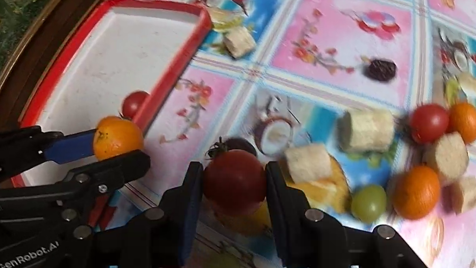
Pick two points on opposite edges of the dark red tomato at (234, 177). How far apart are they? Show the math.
Physical size ≈ 3.1 cm
Edges: (234, 149), (234, 215)
Size in the image = 215 − 149 = 66 px
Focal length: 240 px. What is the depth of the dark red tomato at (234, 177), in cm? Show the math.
Depth = focal length × physical size ÷ size in the image = 240 × 3.1 ÷ 66 = 11.3 cm
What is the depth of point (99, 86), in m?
0.262
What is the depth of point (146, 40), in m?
0.274
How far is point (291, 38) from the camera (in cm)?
21.8
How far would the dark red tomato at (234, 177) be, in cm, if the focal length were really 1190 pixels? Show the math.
Depth = focal length × physical size ÷ size in the image = 1190 × 3.1 ÷ 66 = 55.9 cm
